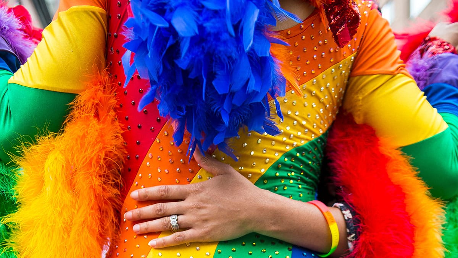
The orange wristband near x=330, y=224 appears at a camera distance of 82.9 centimeters.
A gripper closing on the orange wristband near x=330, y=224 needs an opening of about 1.2 centimeters.
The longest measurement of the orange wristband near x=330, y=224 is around 6.7 centimeters.
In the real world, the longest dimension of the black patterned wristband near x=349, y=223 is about 6.4 centimeters.
